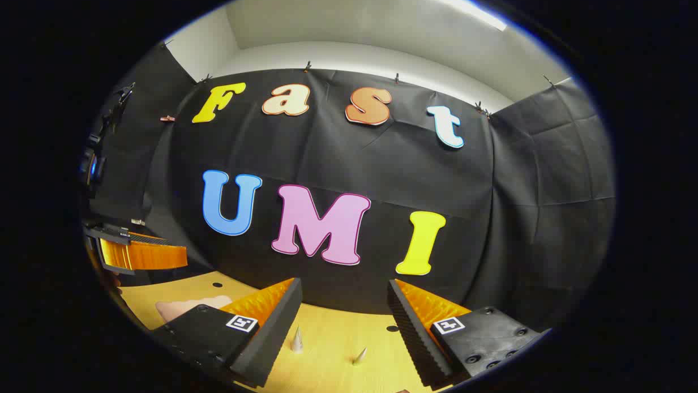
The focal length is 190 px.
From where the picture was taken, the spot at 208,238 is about 665 mm away.
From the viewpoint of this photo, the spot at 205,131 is 680 mm away.
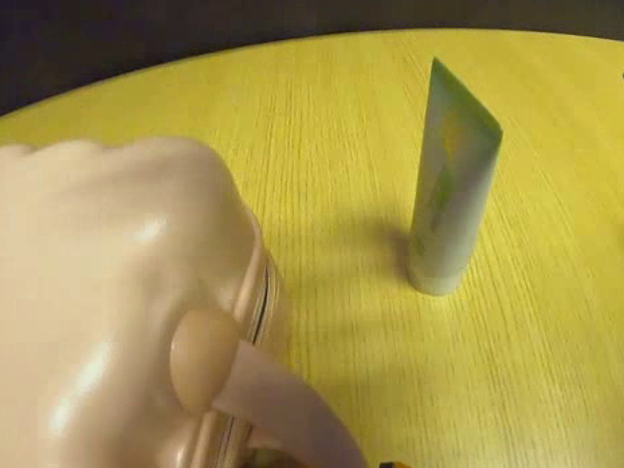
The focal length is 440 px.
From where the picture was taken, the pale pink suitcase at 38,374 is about 86 mm away.
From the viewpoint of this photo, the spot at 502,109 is 350 mm away.
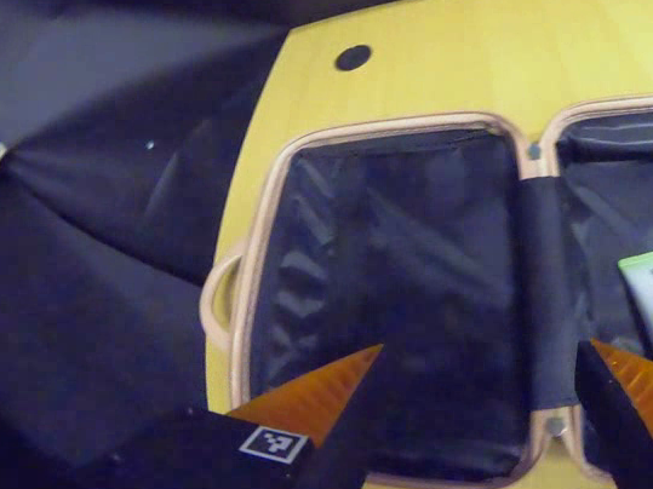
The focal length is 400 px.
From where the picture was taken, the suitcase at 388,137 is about 323 mm away.
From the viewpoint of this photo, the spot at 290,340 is 323 mm away.
